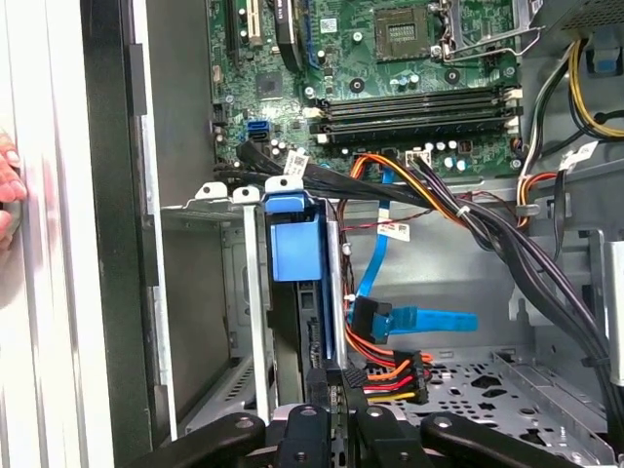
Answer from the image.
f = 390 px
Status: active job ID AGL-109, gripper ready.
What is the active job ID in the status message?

The active job ID is AGL-109.

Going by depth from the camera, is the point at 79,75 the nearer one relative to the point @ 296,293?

No.

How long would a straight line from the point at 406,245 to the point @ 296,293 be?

Around 6.8 inches.

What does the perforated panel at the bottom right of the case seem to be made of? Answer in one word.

Metal

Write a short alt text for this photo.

A gripper reaches into an open desktop computer case with a green circuit board and bundles of cables.

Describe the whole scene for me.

The inside of an open computer case is seen from above, with a green circuit board at the top and black, orange, yellow and blue cables running through the metal chassis. A black gripper reaches in from the bottom edge near a part with a blue plastic piece on it. Part of a person's hand is visible at the left edge, against a white ridged surface.

